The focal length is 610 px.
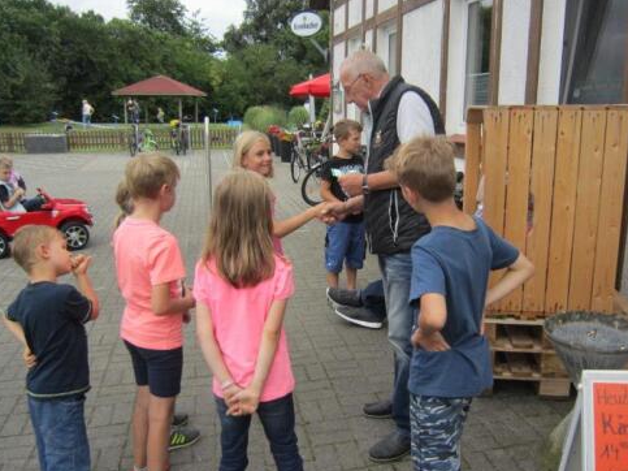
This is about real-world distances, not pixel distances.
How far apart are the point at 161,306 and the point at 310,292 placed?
367 centimetres

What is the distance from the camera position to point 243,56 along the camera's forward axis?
190 feet

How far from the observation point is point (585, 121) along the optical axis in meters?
3.42

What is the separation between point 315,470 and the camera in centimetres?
305

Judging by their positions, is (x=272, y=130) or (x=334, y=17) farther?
(x=272, y=130)

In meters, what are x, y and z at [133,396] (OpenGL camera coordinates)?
(-1.16, -1.03, -3.92)

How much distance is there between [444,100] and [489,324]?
185 inches

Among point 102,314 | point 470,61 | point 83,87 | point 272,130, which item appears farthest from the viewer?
point 83,87

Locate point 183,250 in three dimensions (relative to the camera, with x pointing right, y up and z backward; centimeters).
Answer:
(-167, -19, -785)

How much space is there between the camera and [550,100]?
547cm

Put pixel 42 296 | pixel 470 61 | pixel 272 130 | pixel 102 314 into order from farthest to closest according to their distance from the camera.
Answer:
pixel 272 130
pixel 470 61
pixel 102 314
pixel 42 296

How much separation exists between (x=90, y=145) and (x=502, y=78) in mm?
22745

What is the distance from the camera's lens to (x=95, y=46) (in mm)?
51200

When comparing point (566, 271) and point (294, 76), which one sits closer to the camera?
point (566, 271)

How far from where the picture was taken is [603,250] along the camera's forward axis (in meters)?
3.53

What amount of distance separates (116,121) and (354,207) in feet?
159

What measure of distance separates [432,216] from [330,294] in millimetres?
3154

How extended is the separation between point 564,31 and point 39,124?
149 ft

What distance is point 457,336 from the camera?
7.32 ft

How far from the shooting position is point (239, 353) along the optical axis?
87.3 inches

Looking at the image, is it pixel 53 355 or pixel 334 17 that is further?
pixel 334 17

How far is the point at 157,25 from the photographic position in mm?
75026

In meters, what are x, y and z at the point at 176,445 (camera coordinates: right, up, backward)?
(-0.74, -1.13, -3.27)
